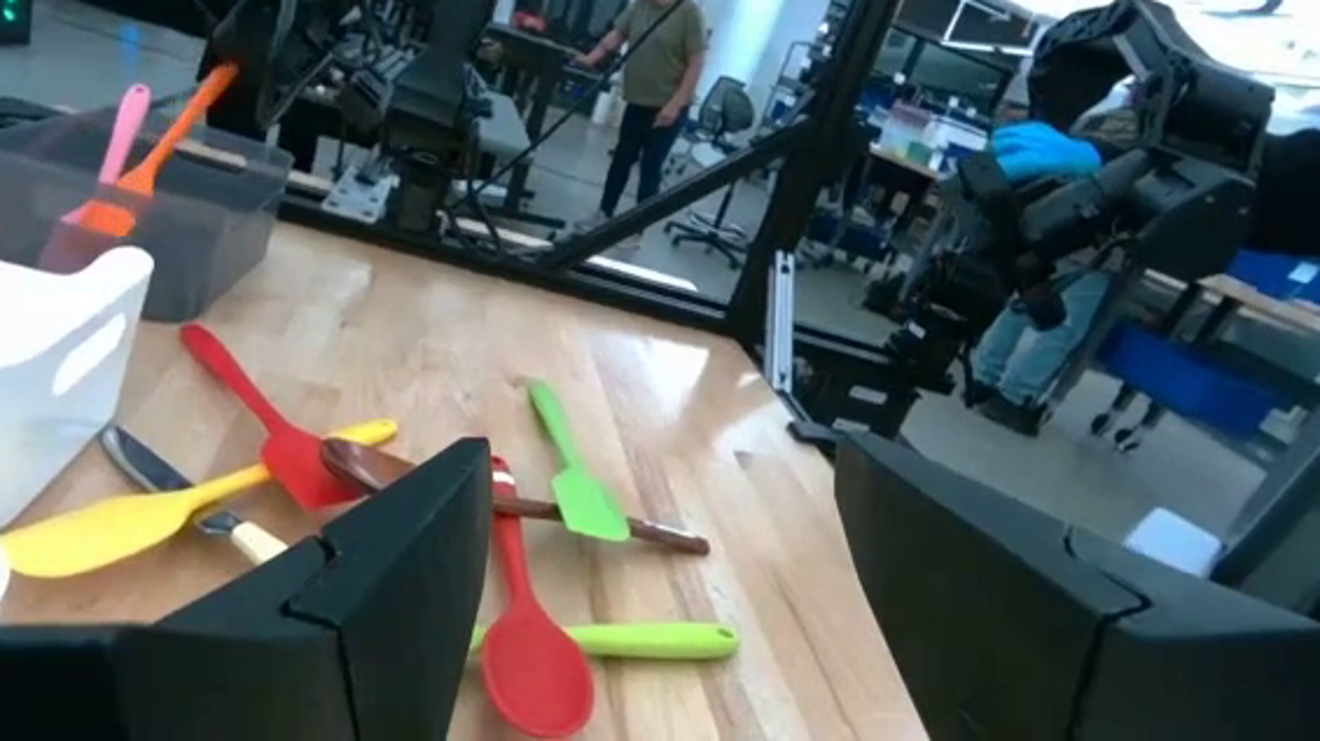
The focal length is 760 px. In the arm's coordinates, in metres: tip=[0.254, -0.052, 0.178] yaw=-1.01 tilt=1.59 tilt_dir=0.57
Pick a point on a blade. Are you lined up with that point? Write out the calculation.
Blade: at (155, 475)
Going straight down, the gripper lands: below the image
Offset right in the image: about -0.158 m
Offset up in the image: about 0.200 m
Image right, in the arm's axes = (cos(yaw), sin(yaw)) = (cos(-1.01), sin(-1.01)) = (0.532, -0.847)
Image up, in the arm's axes = (-sin(yaw), cos(yaw)) = (0.847, 0.532)
Move = offset right * image right + offset up * image up = -0.158 * (0.532, -0.847) + 0.200 * (0.847, 0.532) = (0.085, 0.240) m
Goal = tip + move = (0.254, -0.052) + (0.085, 0.240) = (0.339, 0.188) m
Length of the move = sqrt(0.085^2 + 0.240^2) = 0.255 m
Lined up (within 0.02 m)? 0.255 >= 0.02, so no
